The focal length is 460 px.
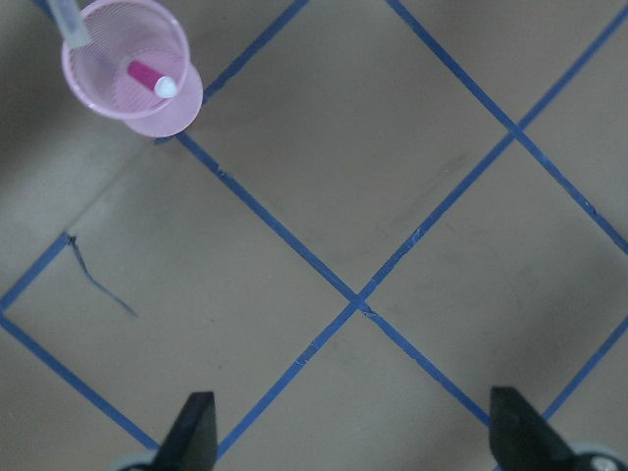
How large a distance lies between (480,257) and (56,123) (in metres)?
0.433

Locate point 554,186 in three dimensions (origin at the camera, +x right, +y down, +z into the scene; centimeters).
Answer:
(25.0, -5.1, 47.7)

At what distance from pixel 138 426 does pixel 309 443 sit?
6.64 inches

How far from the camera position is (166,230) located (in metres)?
0.437

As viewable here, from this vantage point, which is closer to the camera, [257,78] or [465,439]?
[257,78]

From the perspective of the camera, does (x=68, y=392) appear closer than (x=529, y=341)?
Yes

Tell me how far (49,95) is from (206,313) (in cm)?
25.0

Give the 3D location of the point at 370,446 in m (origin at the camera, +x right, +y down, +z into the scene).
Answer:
(0.056, 0.217, 0.469)

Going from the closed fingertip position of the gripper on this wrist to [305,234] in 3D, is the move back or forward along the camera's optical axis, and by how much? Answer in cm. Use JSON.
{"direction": "forward", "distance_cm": 29.1}

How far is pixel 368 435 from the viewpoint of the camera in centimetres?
46.8

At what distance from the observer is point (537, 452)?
0.374ft

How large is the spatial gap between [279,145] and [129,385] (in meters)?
0.273

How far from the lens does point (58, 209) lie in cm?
42.6

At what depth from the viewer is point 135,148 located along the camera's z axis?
1.412 ft

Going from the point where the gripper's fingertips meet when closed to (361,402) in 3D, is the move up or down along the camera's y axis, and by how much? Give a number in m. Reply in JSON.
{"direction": "down", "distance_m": 0.113}

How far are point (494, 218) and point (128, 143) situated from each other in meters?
0.370

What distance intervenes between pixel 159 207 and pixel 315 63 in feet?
0.673

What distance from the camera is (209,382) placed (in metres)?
0.448

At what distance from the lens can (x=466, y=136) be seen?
1.523 ft

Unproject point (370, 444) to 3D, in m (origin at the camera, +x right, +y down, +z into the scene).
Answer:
(0.056, 0.215, 0.469)

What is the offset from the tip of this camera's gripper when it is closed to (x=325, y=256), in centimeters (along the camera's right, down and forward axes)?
(-0.3, -3.7, 29.5)

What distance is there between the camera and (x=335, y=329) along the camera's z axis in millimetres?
459

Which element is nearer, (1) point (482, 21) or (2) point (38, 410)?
(2) point (38, 410)

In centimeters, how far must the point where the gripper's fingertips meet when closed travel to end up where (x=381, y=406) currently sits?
33.4

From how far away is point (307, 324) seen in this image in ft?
1.496
